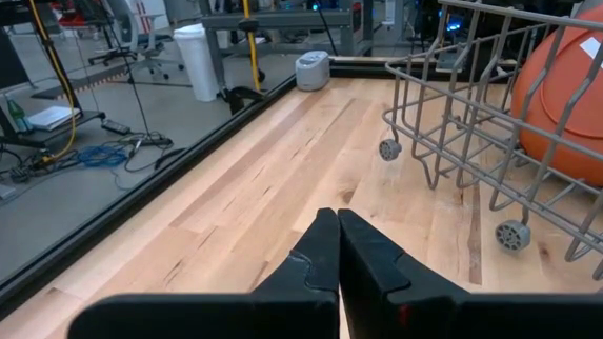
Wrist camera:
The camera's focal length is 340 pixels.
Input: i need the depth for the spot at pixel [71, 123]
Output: roughly 249.2 centimeters
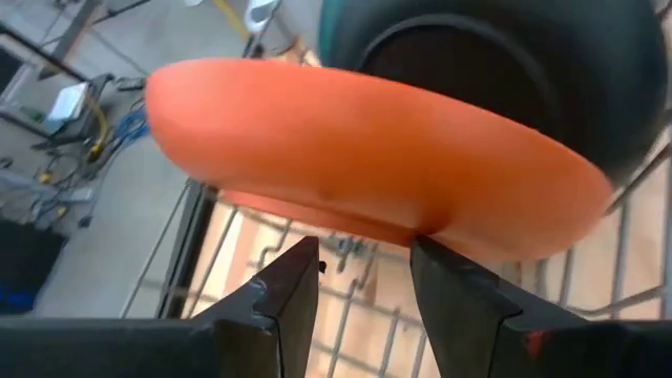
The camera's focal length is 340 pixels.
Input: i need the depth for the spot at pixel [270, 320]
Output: roughly 5.6 centimeters
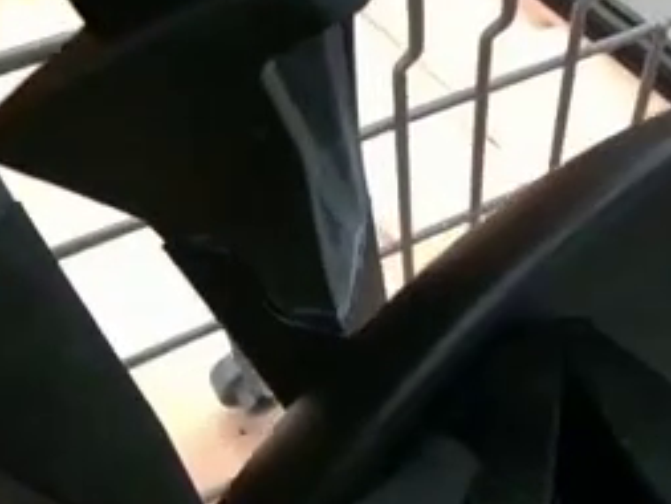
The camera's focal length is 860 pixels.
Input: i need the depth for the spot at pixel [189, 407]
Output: roughly 33.6 centimeters
